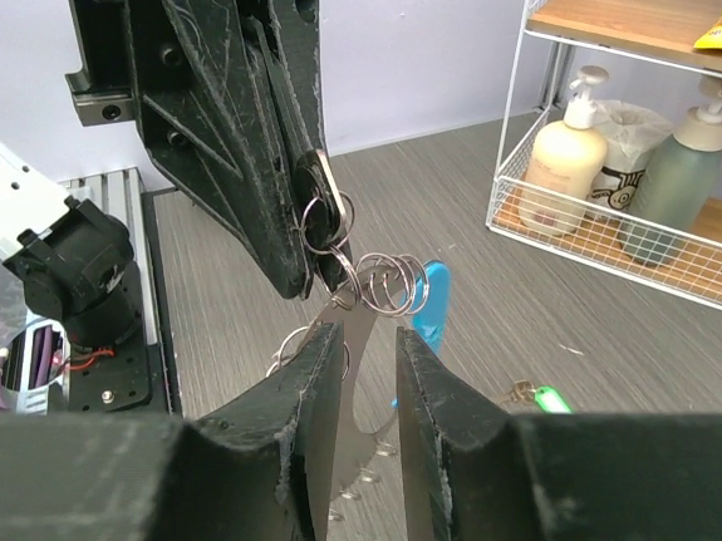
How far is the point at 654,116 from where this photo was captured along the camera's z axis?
0.551 meters

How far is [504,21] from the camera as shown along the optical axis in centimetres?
76.9

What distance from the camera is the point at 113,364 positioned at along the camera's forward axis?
1.552 feet

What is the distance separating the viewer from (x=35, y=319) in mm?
527

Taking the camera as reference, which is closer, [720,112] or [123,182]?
[720,112]

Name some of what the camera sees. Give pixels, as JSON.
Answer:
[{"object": "keyring", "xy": [393, 284]}, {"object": "hanging keys", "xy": [435, 308]}]

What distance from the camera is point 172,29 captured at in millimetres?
146

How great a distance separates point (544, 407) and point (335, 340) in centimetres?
36.6

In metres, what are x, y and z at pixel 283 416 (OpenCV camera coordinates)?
(-0.012, 0.023, 0.079)

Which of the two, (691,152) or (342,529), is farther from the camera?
(691,152)

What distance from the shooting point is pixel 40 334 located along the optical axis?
1.685 feet

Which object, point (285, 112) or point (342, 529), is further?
point (342, 529)

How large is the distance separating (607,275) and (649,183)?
109mm

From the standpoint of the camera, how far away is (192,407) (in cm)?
45.0

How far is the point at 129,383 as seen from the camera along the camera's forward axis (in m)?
0.458

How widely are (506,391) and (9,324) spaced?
0.514 meters

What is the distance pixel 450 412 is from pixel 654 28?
18.62 inches

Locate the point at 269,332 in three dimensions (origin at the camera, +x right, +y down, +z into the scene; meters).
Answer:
(-0.094, 0.063, 0.509)
